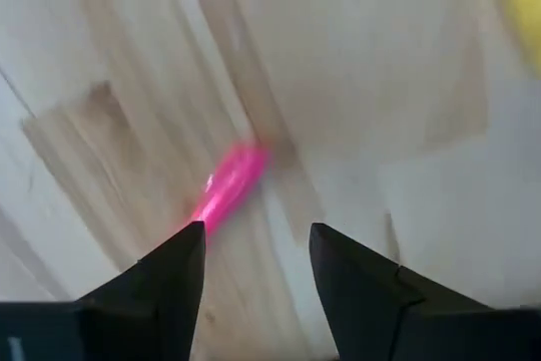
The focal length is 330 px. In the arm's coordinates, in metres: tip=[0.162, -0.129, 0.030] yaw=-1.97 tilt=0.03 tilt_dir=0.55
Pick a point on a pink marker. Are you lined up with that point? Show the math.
Pink marker: pixel (229, 186)
Spot straight below the gripper: (259, 201)
Offset right in the image: about -0.012 m
Offset up in the image: about 0.008 m
Image right, in the arm's axes = (cos(yaw), sin(yaw)) = (cos(-1.97), sin(-1.97)) = (-0.389, -0.921)
Image up, in the arm's axes = (-sin(yaw), cos(yaw)) = (0.921, -0.389)
Move = offset right * image right + offset up * image up = -0.012 * (-0.389, -0.921) + 0.008 * (0.921, -0.389) = (0.012, 0.008) m
Target = tip + move = (0.162, -0.129) + (0.012, 0.008) = (0.174, -0.121) m
Distance to move = sqrt(0.012^2 + 0.008^2) = 0.014 m
Lined up (within 0.02 m)? 0.014 < 0.02, so yes
